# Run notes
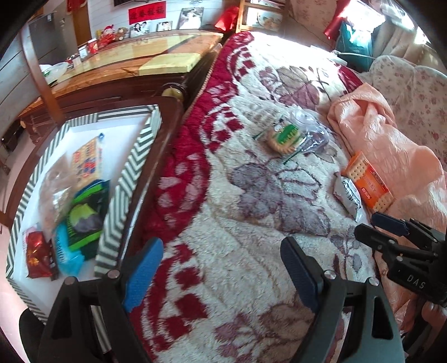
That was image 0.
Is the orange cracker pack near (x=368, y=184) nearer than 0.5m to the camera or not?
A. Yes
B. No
A. Yes
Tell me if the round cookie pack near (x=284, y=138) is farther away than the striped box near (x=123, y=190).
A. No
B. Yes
B. Yes
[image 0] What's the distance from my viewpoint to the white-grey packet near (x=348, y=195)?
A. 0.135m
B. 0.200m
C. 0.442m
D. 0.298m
B. 0.200m
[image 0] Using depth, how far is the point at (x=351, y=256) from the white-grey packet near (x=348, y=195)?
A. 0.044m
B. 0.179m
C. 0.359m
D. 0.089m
D. 0.089m
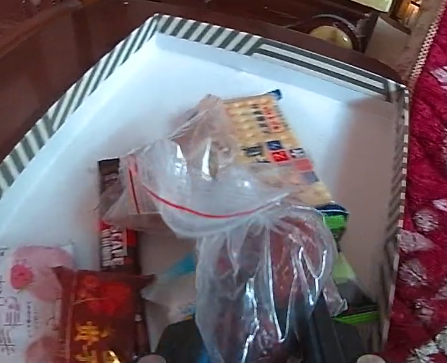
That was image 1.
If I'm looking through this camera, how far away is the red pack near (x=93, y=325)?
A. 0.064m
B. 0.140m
B. 0.140m
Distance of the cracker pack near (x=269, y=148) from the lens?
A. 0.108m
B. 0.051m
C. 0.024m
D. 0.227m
D. 0.227m
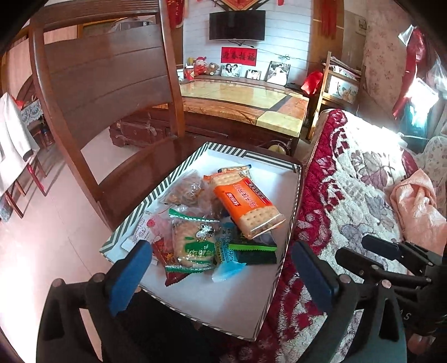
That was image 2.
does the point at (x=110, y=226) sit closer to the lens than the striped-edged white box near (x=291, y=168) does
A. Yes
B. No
A. Yes
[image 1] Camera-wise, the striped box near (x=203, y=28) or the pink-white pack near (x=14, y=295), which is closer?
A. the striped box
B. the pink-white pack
B. the pink-white pack
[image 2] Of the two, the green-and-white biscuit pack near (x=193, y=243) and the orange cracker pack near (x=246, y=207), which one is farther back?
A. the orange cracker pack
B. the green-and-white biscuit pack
A. the orange cracker pack
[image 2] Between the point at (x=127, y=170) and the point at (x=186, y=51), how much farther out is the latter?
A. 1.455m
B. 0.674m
A. 1.455m
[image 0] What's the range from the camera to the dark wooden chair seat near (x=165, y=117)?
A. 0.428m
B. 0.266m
B. 0.266m
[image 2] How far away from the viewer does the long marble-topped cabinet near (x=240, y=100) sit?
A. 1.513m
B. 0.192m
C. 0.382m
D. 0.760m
D. 0.760m
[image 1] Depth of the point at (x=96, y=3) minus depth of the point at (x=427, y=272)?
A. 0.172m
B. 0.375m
A. 0.172m
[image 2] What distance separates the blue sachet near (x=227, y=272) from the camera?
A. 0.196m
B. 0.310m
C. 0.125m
A. 0.196m
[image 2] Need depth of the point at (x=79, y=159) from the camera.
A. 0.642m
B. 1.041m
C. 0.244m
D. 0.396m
C. 0.244m
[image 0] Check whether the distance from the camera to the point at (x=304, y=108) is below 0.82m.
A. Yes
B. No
A. Yes
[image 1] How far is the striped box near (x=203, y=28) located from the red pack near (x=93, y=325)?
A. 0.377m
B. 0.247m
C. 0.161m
B. 0.247m
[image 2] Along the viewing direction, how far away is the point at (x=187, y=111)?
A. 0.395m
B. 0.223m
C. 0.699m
C. 0.699m
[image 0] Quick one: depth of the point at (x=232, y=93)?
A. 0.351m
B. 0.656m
A. 0.351m
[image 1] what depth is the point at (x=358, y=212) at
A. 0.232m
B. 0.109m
A. 0.232m
